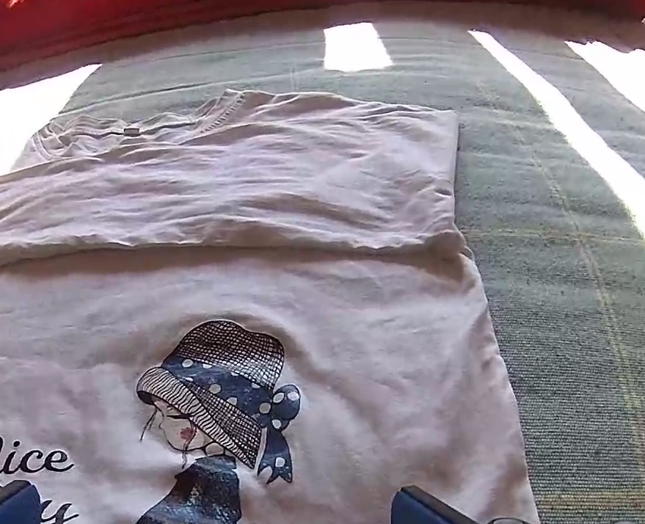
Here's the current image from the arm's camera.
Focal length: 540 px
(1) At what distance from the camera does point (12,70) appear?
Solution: It's 27.2 in away.
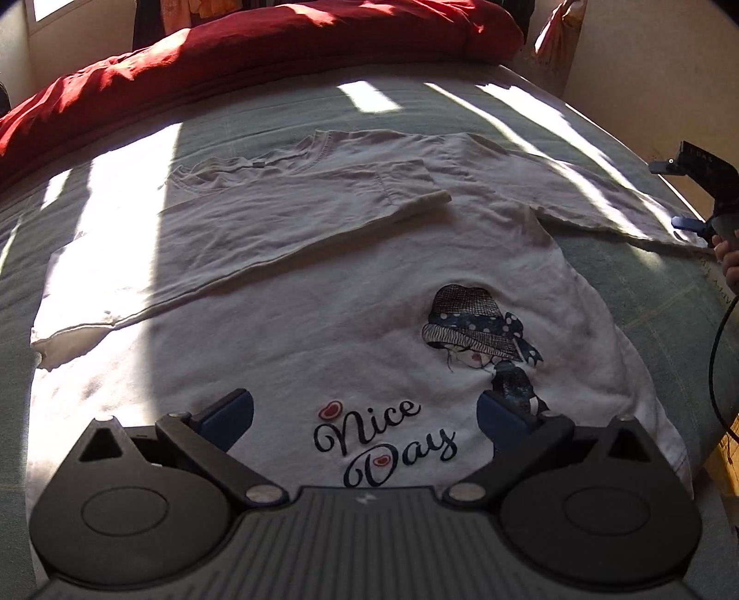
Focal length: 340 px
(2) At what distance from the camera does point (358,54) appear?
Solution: It's 23.4 in away.
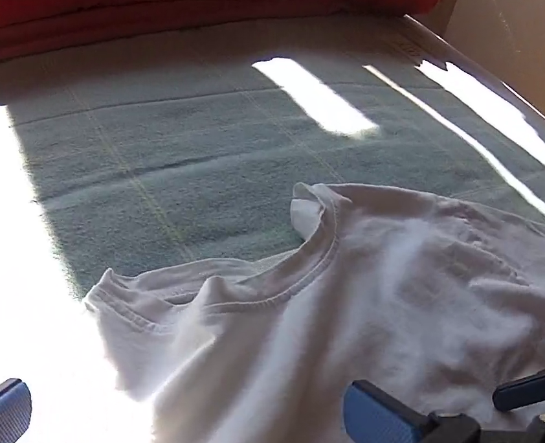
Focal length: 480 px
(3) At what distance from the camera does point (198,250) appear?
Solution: It's 12.2 in away.
